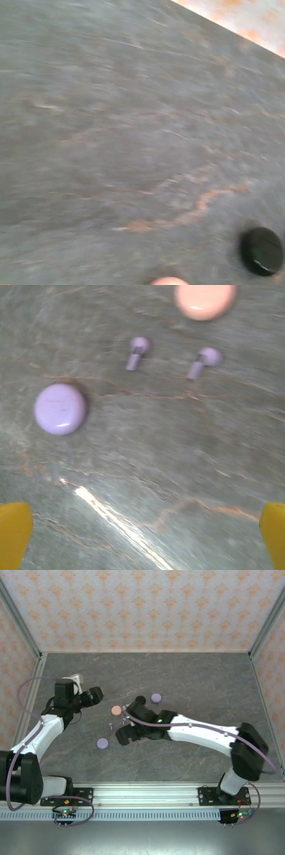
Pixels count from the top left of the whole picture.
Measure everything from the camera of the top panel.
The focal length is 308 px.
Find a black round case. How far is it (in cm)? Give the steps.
Location: (262, 250)
Endpoints: (253, 228), (270, 275)
Size in pixels = √((270 − 253)² + (275 − 228)²) = 50 px
True size ≈ 4.7 cm
Distance = focal length × true size ÷ size in pixels = 308 × 4.7 ÷ 50 = 29.0 cm
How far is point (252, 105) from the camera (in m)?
0.403
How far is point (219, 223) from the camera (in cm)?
30.8
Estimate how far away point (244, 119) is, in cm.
38.5
